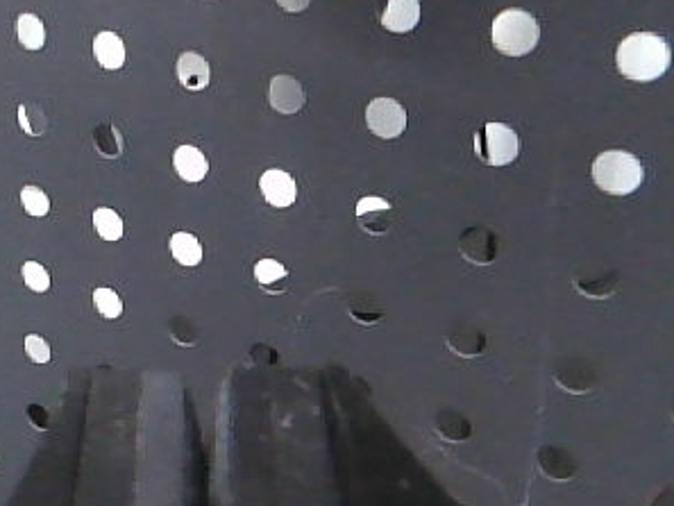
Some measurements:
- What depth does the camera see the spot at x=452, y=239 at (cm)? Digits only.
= 17
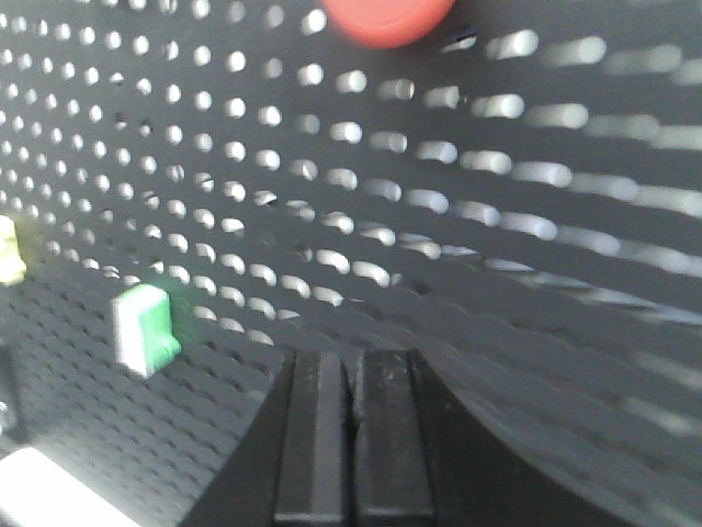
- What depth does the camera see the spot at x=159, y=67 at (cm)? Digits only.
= 22
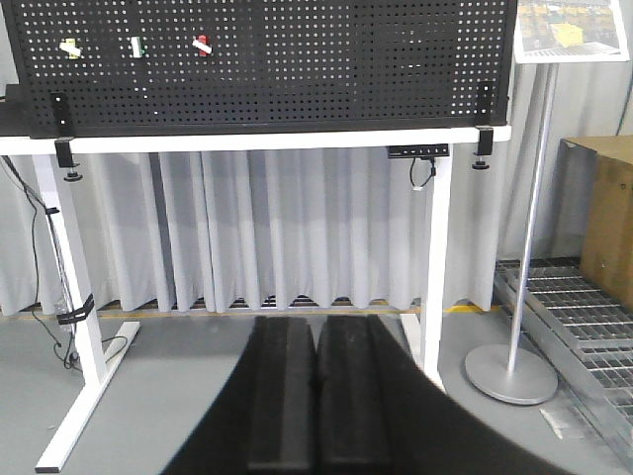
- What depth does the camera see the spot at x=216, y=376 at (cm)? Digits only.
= 161
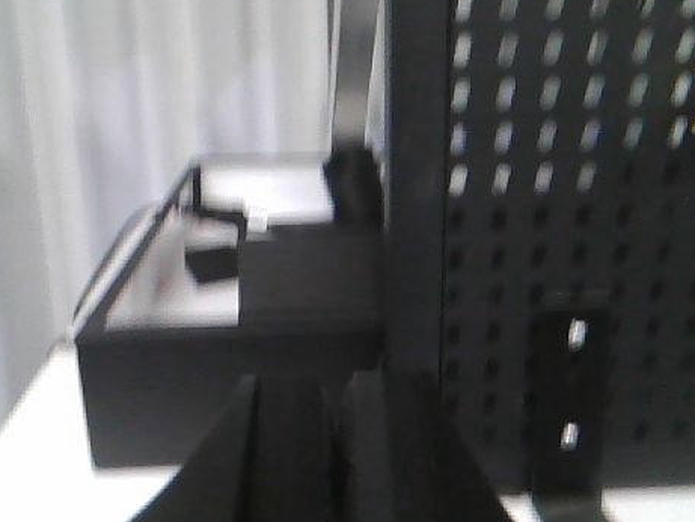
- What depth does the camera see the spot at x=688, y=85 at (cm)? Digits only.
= 27
